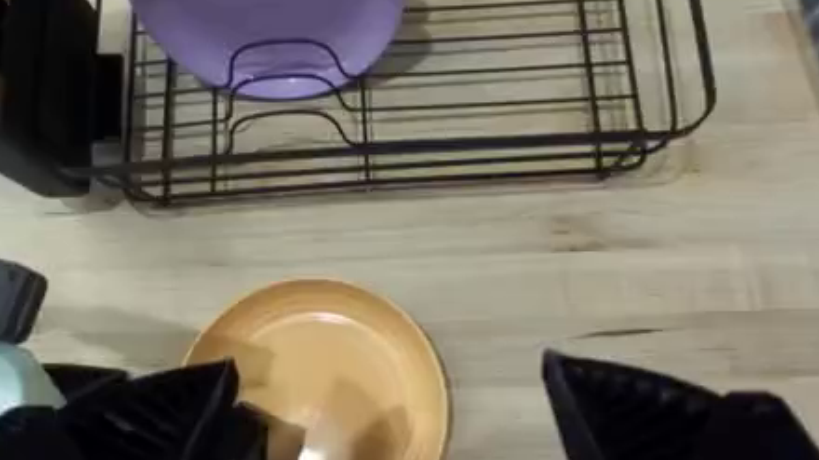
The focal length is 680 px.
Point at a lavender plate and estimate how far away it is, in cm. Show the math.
Position in the image: (274, 40)
Endpoints: (155, 40), (389, 40)
Span in pixels = 389 - 155 = 234 px
Physical span ~ 15.9 cm
Depth = focal length * physical span / span in pixels = 680 * 15.9 / 234 = 46.2 cm
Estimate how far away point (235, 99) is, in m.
0.51
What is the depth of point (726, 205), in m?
0.48
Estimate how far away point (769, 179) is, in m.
0.48
